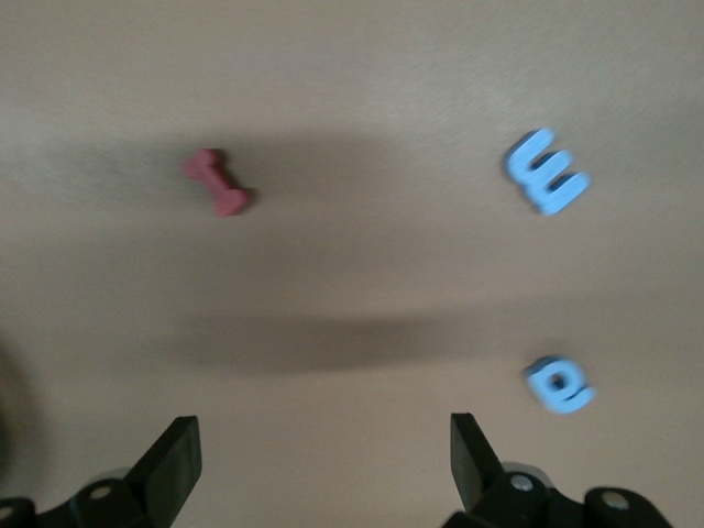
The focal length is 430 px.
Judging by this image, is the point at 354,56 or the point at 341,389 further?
the point at 341,389

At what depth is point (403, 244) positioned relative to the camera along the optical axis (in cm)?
21.7

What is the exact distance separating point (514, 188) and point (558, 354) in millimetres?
95

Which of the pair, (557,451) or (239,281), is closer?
(239,281)

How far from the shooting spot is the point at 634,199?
0.21m

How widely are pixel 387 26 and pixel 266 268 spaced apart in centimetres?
12.9

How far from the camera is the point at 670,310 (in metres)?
0.22

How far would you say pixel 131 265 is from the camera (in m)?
0.23

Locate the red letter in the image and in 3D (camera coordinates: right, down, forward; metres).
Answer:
(218,183), at (-0.065, -0.040, 0.204)

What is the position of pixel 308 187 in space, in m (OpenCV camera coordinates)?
(-0.023, -0.039, 0.211)

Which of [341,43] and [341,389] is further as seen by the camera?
[341,389]

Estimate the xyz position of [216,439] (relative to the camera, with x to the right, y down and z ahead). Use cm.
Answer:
(-8.3, 10.4, 25.3)

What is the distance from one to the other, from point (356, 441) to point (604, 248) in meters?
0.17

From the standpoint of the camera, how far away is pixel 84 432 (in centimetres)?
25.5

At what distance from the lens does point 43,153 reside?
0.692 ft

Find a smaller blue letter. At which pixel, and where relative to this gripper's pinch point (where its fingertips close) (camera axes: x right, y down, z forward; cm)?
(560, 383), offset (12.2, 0.4, 6.5)

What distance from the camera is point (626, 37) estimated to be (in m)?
0.19

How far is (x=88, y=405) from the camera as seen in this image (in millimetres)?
250

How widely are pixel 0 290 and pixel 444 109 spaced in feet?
0.84
